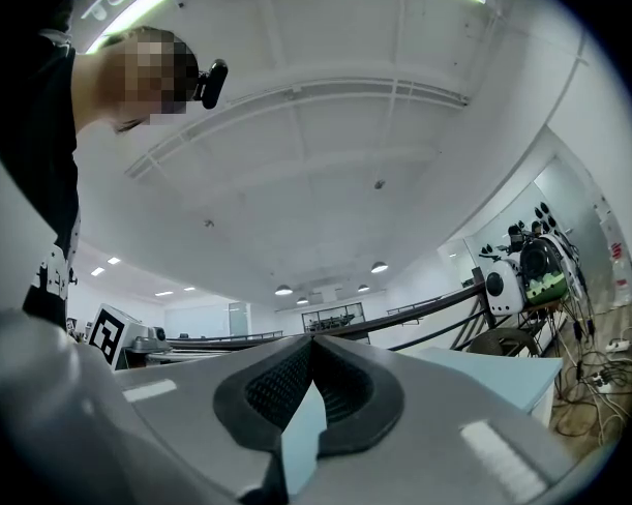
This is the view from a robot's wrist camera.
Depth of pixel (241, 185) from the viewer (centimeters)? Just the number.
258.5

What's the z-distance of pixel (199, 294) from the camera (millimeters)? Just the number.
5267

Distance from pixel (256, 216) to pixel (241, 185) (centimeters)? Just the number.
83.4

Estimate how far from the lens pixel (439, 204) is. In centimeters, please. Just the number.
282.6

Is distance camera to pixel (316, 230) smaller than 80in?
No.

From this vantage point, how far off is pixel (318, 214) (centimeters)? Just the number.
364.4

